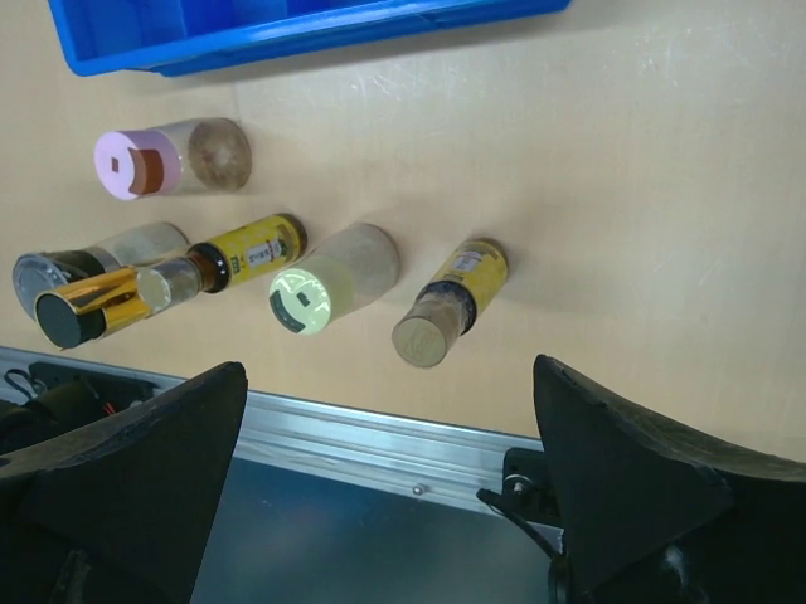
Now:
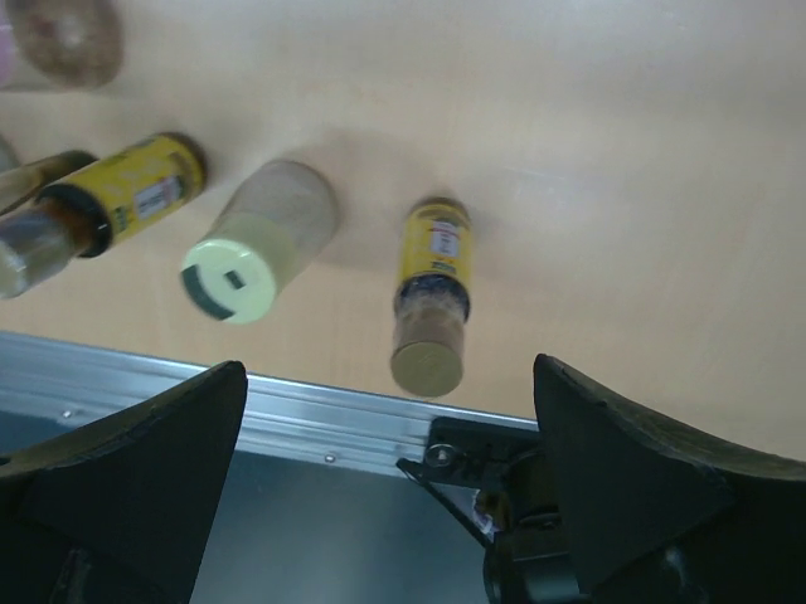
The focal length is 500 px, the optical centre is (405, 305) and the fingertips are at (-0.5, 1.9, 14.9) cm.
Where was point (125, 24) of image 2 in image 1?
[253, 145]
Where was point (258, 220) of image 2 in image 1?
[325, 259]
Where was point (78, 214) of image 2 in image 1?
[209, 262]
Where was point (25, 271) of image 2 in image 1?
[169, 291]
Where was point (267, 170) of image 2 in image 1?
[343, 230]
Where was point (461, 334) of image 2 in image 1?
[456, 322]
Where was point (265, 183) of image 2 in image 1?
[338, 237]
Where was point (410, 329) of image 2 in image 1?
[410, 314]
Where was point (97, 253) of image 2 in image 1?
[218, 289]
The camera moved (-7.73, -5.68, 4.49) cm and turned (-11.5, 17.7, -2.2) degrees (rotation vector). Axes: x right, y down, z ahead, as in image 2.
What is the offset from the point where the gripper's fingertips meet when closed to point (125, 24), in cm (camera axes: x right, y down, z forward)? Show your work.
Match in image 1: (253, 145)
Lens distortion: small
Corrected for the turn = (253, 145) rotated by (11.5, -17.7, 2.2) degrees = (42, -27)
Parallax in x = 42 - 125 = -83 px
Pixels from centre = 42 - 405 = -363 px
Depth = (focal length * move right - pixels from centre * move ahead) / parallax = (500 * (-7.73) - (-363) * 4.49) / (-83) = (-3865 - (-1629.87)) / (-83) = -2235.13 / (-83) = 26.9 cm
Right of the camera: about -15.3 cm
Down from the camera: about -15.4 cm
Offset = (right, down, depth) - fingertips = (-15.3, -15.4, 26.9) - (-0.5, 1.9, 14.9) = (-14.8, -17.3, 12.0) cm
Would closing now pinch that exact spot? no
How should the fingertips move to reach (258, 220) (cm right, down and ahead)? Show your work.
Match in image 1: (325, 259)
Lens distortion: small
Corrected for the turn = (325, 259) rotated by (11.5, -17.7, 2.2) degrees = (149, 136)
Parallax in x = 149 - 258 = -109 px
Pixels from centre = 149 - 405 = -256 px
Depth = (focal length * move right - pixels from centre * move ahead) / parallax = (500 * (-7.73) - (-256) * 4.49) / (-109) = (-3865 - (-1149.44)) / (-109) = -2715.56 / (-109) = 24.9 cm
Right of the camera = (x - centre x) * depth / focal length = (258 - 405) * 24.9 / 500 = -7.3 cm
Down from the camera = (y - centre y) * depth / focal length = (220 - 305) * 24.9 / 500 = -4.2 cm
Offset = (right, down, depth) - fingertips = (-7.3, -4.2, 24.9) - (-0.5, 1.9, 14.9) = (-6.8, -6.1, 10.0) cm
Would closing now pinch that exact spot? no
